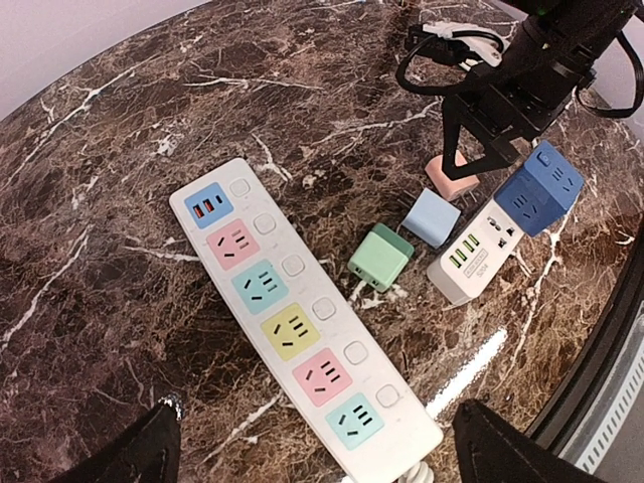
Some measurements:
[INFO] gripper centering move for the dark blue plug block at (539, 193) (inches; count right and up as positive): (8, 1)
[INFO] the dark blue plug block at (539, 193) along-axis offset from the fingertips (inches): 8
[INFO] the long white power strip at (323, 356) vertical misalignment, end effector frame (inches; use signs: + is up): -4
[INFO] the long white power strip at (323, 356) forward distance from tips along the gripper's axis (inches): 5
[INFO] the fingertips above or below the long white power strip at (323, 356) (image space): below
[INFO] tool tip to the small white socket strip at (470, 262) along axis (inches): 8
